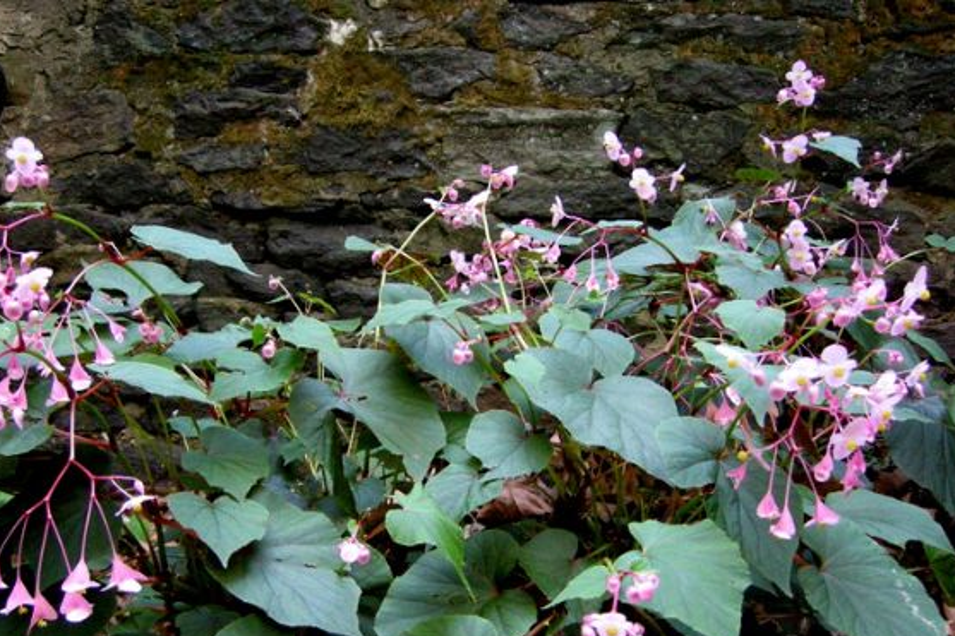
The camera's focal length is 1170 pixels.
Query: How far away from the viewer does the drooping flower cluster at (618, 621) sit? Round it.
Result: Roughly 88 centimeters.
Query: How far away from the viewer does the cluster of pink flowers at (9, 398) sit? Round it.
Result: Roughly 95 centimeters.
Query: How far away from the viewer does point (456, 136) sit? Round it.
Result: Roughly 188 centimeters.
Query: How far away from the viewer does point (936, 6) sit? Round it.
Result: Roughly 178 centimeters.
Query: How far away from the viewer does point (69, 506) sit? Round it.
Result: Roughly 104 centimeters.
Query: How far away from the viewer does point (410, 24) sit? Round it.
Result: Roughly 184 centimeters.
